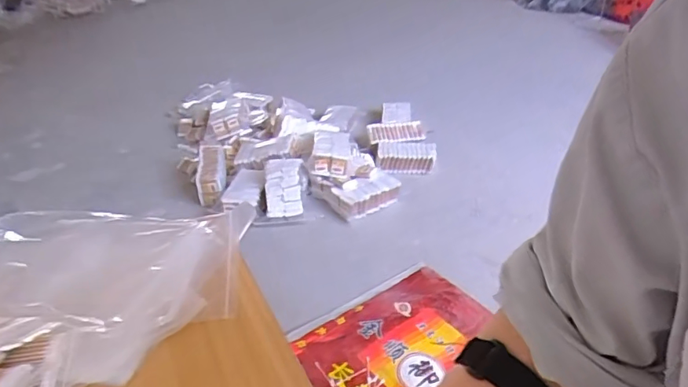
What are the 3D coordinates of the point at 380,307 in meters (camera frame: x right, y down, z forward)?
(0.092, 0.286, 1.282)

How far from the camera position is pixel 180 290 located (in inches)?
22.07

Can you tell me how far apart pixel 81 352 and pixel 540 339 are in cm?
42.0

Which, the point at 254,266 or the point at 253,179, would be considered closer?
the point at 254,266

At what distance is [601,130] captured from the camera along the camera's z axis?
0.244 metres

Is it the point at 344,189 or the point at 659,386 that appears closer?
the point at 659,386

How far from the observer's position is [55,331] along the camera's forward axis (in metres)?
0.491

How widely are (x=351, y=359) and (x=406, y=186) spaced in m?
0.750

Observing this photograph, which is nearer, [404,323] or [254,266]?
[404,323]

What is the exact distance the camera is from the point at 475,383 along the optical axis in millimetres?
317

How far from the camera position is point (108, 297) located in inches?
21.48

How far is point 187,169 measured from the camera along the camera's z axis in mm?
2008

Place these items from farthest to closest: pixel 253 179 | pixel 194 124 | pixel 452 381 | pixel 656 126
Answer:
pixel 194 124 > pixel 253 179 > pixel 452 381 > pixel 656 126

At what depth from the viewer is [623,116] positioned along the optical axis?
0.233m

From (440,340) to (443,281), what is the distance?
0.196 meters

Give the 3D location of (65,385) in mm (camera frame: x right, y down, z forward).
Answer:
(-258, 177, 471)

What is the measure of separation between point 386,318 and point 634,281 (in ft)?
3.358

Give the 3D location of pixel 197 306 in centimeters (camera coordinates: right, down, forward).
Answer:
(-15.6, 12.0, 54.2)

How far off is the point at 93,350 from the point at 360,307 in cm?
85.5

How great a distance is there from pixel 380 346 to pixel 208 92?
1.873 metres

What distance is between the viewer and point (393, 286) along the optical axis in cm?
134.0

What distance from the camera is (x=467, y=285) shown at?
1569mm

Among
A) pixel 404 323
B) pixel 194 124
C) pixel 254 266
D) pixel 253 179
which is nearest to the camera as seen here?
pixel 404 323
